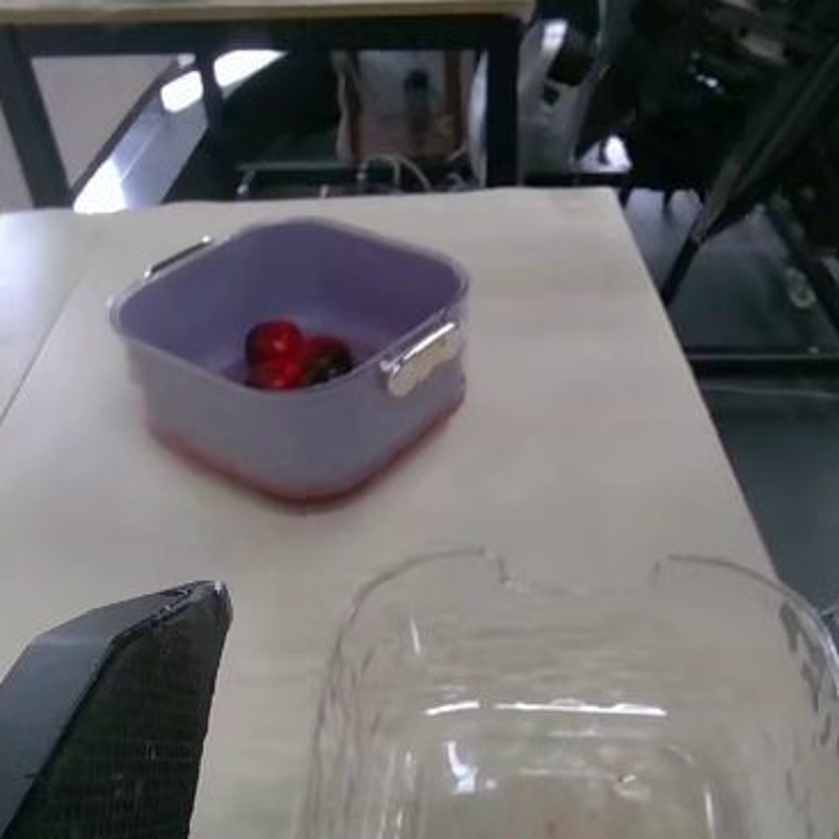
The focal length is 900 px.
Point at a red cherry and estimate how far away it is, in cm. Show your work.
Pixel: (273, 339)
Edges: (245, 347), (303, 334)
Apparent size = sqrt((303 - 245)^2 + (347 - 334)^2) = 59 px
Real size: about 3.1 cm
Distance from the camera = focal length * real size / apparent size = 900 * 3.1 / 59 = 47.3 cm
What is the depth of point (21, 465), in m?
0.46
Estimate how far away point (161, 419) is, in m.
0.44
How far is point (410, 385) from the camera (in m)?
0.42
